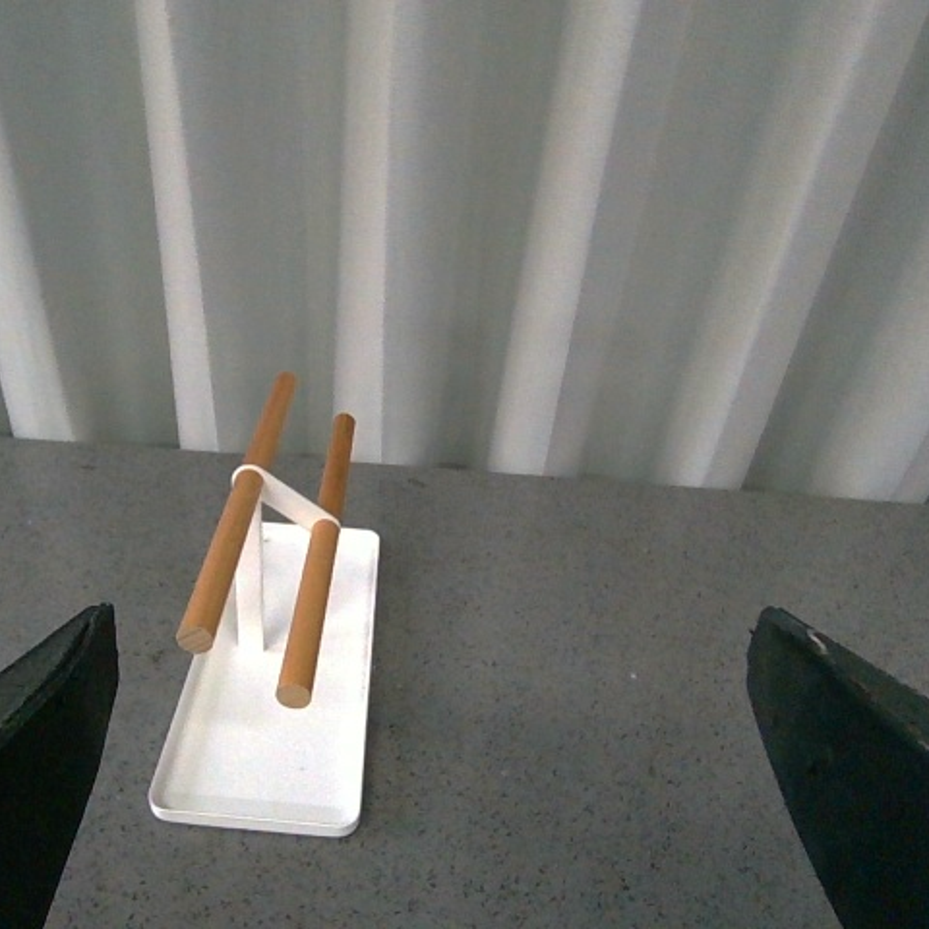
The distance separating the white tray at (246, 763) from the fingertips is 35 centimetres.
